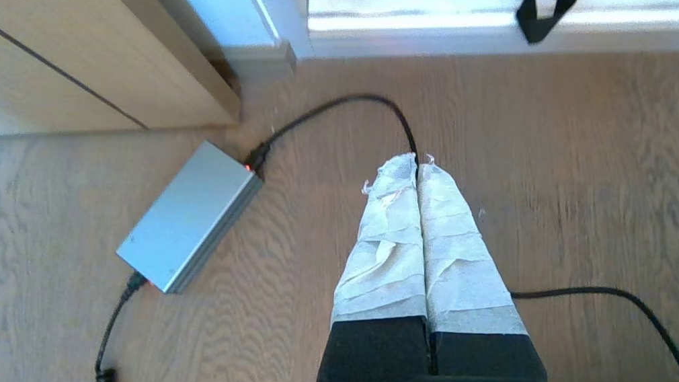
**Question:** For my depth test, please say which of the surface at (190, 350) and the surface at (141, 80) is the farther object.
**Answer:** The surface at (190, 350)

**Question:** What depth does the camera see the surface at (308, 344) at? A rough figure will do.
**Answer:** 0.66 meters

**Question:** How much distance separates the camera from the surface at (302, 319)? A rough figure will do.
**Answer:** 0.67 meters

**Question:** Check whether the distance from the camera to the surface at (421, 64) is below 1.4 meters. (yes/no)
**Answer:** Yes

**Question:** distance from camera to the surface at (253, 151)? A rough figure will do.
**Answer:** 0.75 meters

